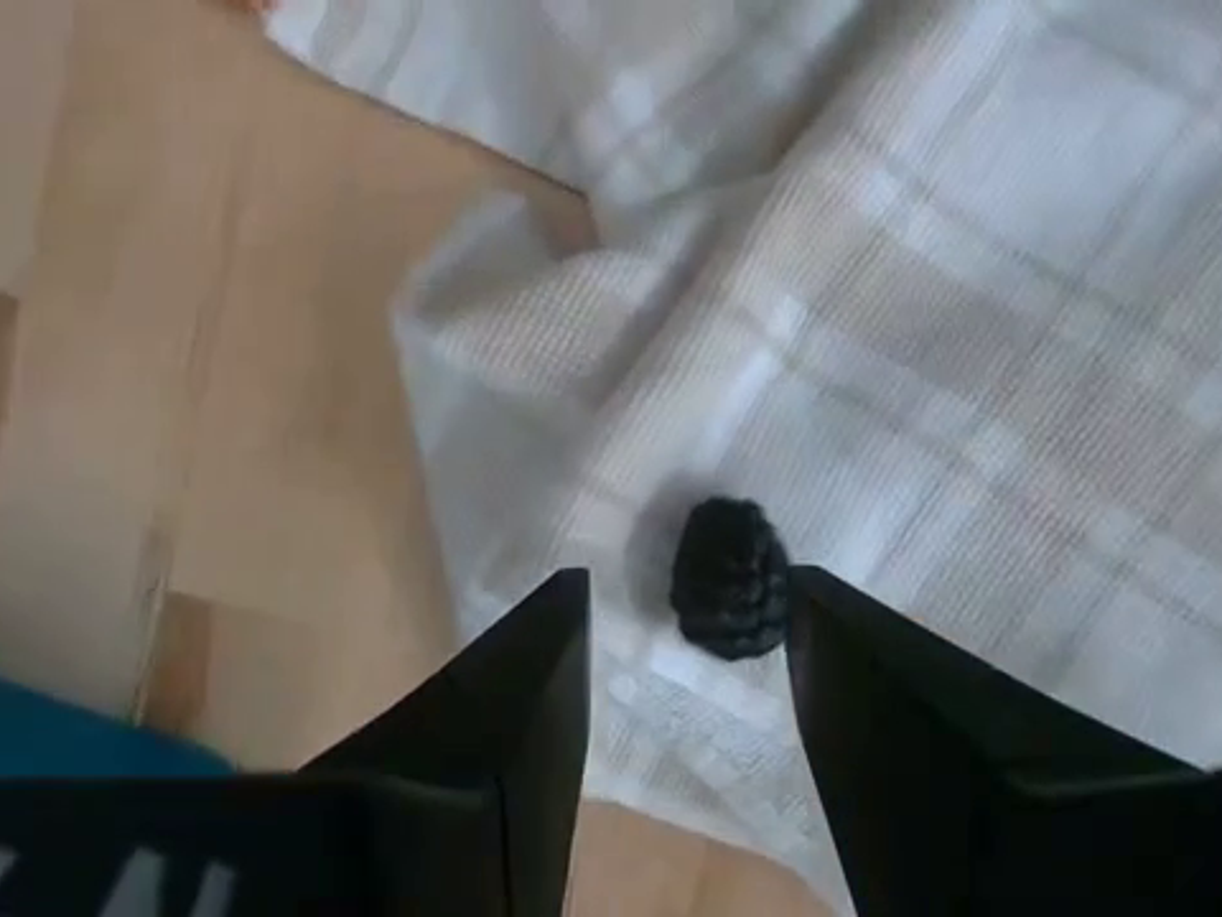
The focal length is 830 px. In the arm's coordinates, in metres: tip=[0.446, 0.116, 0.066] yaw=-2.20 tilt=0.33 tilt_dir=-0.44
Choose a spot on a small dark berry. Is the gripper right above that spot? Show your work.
Small dark berry: at (729, 574)
Going straight down, the gripper lands at: (693, 555)
Gap right in the picture: about 0.006 m
Gap up in the picture: about -0.003 m
Picture right, in the arm's axes = (cos(yaw), sin(yaw)) = (cos(-2.20), sin(-2.20)) = (-0.589, -0.808)
Picture up, in the arm's axes = (-sin(yaw), cos(yaw)) = (0.808, -0.589)
Move = gap right * picture right + gap up * picture up = 0.006 * (-0.589, -0.808) + (-0.003) * (0.808, -0.589) = (-0.006, -0.003) m
New position = tip + move = (0.446, 0.116) + (-0.006, -0.003) = (0.440, 0.113) m
Distance to move = sqrt((-0.006)^2 + (-0.003)^2) = 0.007 m
Lined up (within 0.02 m)? 0.007 < 0.02, so yes
